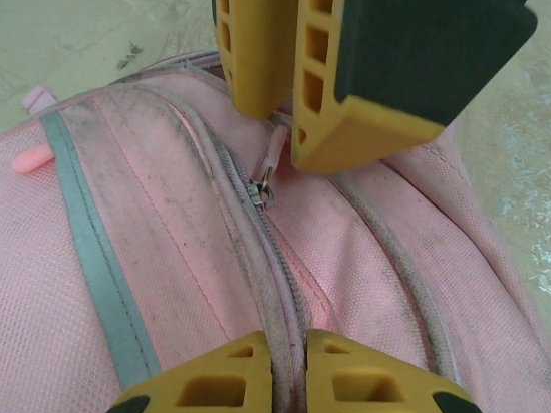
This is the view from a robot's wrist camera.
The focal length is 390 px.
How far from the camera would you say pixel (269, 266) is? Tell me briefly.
9.6 centimetres, roughly.
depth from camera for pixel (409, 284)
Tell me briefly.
About 12.5 centimetres.
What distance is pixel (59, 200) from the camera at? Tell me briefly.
Depth: 15.0 centimetres.
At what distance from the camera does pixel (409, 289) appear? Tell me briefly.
12.5 centimetres, roughly.
